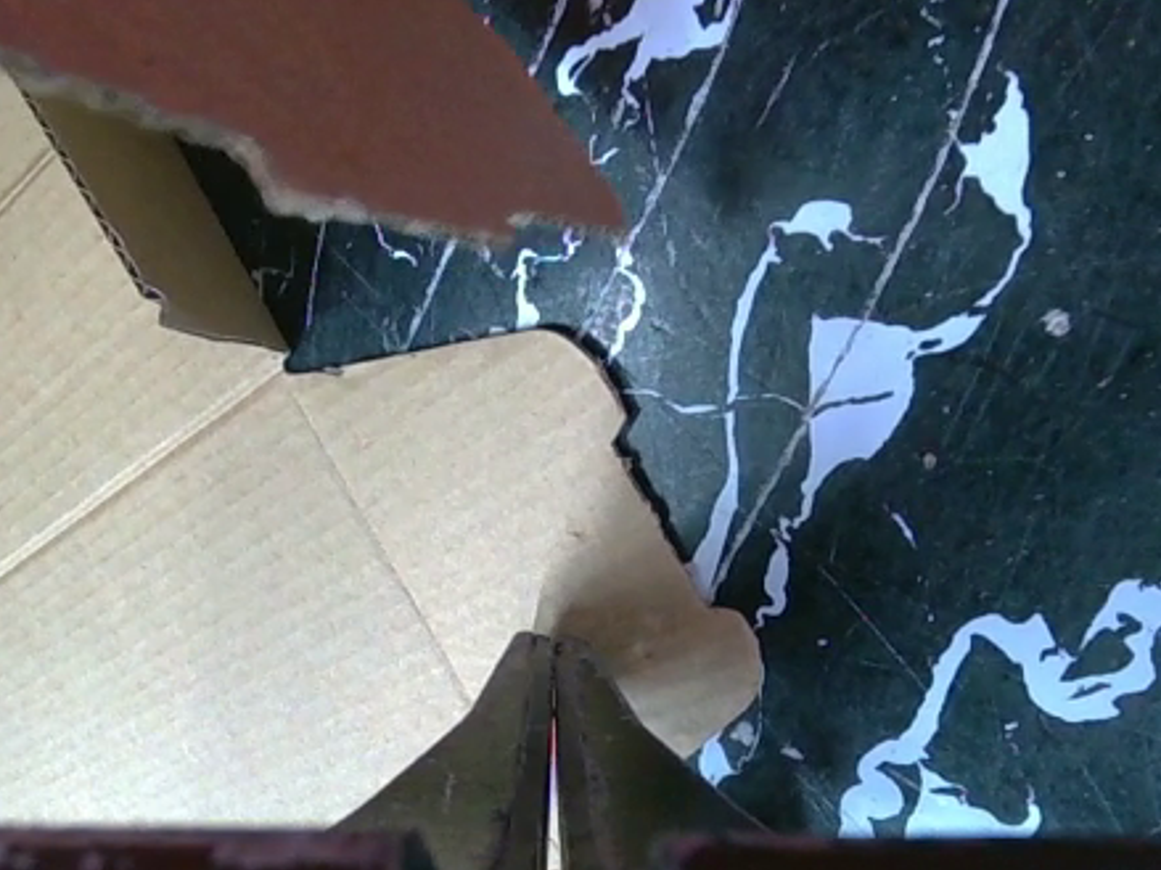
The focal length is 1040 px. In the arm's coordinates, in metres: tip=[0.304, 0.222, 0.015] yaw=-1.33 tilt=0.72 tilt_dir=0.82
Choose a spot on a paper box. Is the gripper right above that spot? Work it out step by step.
Paper box: at (109, 548)
Spot straight below the gripper: (568, 657)
Offset right in the picture ~ -0.089 m
Offset up in the picture ~ 0.006 m
Picture right, in the arm's axes = (cos(yaw), sin(yaw)) = (cos(-1.33), sin(-1.33)) = (0.238, -0.971)
Picture up, in the arm's axes = (-sin(yaw), cos(yaw)) = (0.971, 0.238)
Move = offset right * picture right + offset up * picture up = -0.089 * (0.238, -0.971) + 0.006 * (0.971, 0.238) = (-0.015, 0.088) m
Goal = tip + move = (0.304, 0.222) + (-0.015, 0.088) = (0.289, 0.310) m
Length of the move = sqrt((-0.015)**2 + 0.088**2) = 0.089 m
Lined up (within 0.02 m)? 0.089 >= 0.02, so no
